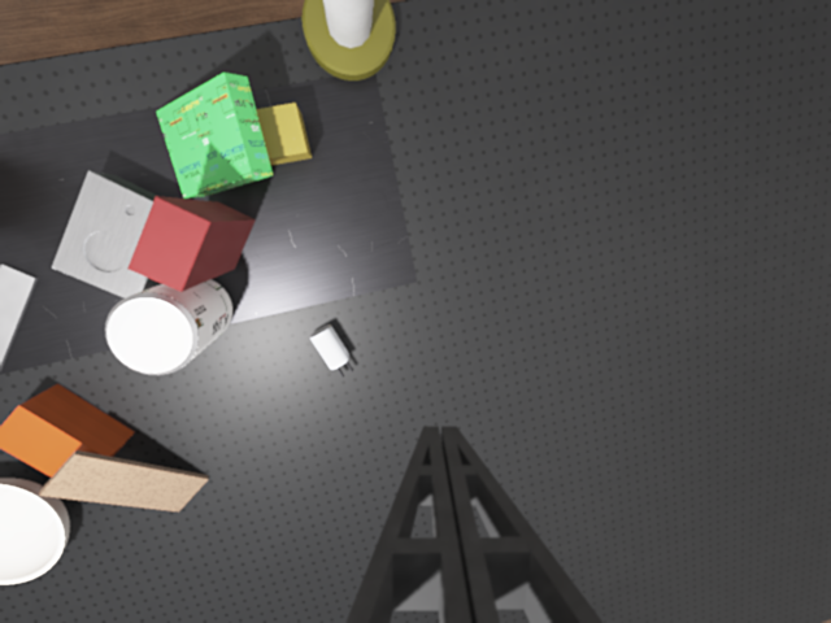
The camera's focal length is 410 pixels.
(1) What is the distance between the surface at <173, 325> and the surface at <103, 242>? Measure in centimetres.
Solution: 12.8
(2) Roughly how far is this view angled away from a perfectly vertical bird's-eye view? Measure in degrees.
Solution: 15
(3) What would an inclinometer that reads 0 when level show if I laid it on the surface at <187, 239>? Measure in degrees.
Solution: 0
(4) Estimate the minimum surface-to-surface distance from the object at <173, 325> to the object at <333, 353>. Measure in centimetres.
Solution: 9.0
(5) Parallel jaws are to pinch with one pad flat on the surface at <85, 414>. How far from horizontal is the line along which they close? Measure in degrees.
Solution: 0
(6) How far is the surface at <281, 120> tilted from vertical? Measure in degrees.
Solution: 90
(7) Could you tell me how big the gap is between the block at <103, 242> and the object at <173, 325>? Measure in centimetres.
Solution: 0.6
